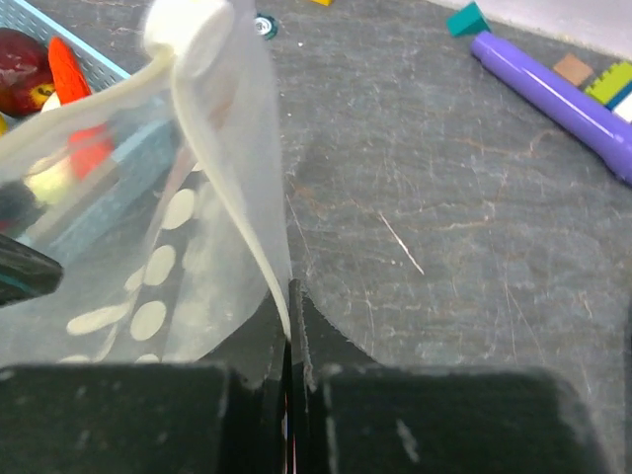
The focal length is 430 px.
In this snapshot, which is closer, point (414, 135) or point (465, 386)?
point (465, 386)

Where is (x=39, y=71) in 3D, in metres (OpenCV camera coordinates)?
(-0.246, -0.148, 0.366)

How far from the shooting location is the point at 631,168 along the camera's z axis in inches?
16.10

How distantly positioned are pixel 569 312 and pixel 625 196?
14.4 cm

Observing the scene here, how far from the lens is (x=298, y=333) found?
96 mm

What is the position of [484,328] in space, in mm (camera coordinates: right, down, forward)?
(144, 78, 373)

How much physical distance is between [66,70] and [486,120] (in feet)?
1.318

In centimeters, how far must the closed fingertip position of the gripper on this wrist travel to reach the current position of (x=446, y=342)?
25.8

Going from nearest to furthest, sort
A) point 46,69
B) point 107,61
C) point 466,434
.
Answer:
point 466,434
point 107,61
point 46,69

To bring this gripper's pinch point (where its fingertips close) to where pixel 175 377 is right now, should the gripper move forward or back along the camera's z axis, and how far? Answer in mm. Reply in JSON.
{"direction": "back", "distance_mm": 116}

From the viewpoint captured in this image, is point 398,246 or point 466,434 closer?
point 466,434

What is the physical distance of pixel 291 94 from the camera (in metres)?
0.449

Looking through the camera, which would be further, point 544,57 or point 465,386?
point 544,57

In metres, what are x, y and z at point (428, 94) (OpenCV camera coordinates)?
(0.119, -0.152, 0.462)

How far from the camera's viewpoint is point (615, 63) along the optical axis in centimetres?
45.7

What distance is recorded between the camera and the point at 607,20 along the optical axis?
49.7 cm

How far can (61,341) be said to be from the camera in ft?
1.106

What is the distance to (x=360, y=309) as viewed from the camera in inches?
14.56

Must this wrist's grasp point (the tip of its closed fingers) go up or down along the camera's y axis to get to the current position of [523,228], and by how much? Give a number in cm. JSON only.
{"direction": "up", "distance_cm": 2.5}

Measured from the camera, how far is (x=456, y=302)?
1.244ft

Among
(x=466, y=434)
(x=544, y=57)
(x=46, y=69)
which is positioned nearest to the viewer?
(x=466, y=434)

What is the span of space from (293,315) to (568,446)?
81mm

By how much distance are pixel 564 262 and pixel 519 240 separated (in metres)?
0.043

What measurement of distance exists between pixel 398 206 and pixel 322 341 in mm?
331

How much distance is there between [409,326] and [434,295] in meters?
0.036

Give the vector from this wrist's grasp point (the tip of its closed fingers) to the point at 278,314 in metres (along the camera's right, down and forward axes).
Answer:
(0.000, 0.002, -0.041)

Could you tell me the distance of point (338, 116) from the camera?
443 millimetres
